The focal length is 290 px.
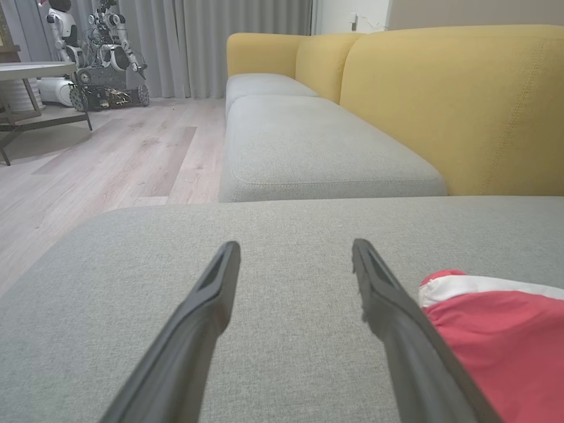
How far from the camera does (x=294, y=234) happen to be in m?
0.382

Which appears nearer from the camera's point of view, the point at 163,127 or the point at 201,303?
the point at 201,303

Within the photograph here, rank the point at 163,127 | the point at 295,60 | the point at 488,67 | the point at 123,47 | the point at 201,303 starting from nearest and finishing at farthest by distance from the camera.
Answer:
the point at 201,303 → the point at 488,67 → the point at 163,127 → the point at 295,60 → the point at 123,47

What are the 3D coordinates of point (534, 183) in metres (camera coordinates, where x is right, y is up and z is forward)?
(0.611, 0.069, 0.654)

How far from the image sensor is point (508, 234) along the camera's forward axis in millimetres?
382

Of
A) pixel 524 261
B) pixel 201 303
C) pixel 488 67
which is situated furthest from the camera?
pixel 488 67

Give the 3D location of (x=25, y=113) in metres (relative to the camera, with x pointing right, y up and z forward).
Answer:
(-2.226, 0.856, 2.520)

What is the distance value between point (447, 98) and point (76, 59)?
3.502 metres

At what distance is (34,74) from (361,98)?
1739 mm

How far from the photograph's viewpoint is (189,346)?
0.214 ft

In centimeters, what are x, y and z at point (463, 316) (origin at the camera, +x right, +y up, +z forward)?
(12.7, -7.4, 18.9)

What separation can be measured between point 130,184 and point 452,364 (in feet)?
5.035

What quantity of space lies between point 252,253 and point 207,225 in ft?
0.324

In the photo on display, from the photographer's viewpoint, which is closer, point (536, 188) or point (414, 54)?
point (536, 188)

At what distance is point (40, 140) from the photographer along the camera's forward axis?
76.33 inches

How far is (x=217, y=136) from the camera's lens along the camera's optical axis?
7.047ft

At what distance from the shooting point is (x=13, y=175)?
1447 mm

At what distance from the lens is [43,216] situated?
112.1 centimetres

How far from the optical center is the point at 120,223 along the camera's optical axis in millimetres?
426

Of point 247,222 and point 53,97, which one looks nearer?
point 247,222

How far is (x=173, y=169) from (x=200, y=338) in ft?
5.278

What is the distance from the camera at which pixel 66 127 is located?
2246mm

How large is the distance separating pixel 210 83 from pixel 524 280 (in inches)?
148.07
